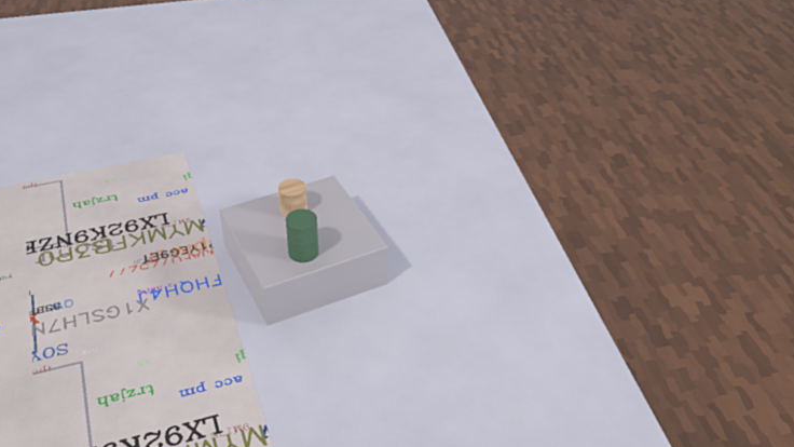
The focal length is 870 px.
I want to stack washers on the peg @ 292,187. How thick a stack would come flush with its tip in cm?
2
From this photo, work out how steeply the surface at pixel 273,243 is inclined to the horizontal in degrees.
0
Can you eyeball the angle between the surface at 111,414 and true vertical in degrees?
90
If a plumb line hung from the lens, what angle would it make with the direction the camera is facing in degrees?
49
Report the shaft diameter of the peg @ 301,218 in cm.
2
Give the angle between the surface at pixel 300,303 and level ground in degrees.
90
